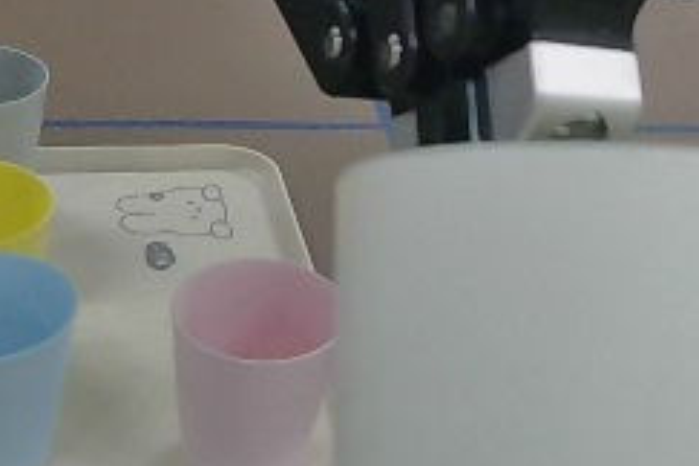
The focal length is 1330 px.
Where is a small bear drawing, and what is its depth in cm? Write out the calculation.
Pixel: (182, 211)
Opposite edges: (119, 211), (225, 211)
Size in pixels = 225 - 119 = 106 px
Real size ~ 6.1 cm
Distance = focal length * real size / size in pixels = 1330 * 6.1 / 106 = 76.5 cm
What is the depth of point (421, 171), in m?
0.130
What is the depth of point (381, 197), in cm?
13.5
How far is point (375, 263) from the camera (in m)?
0.135
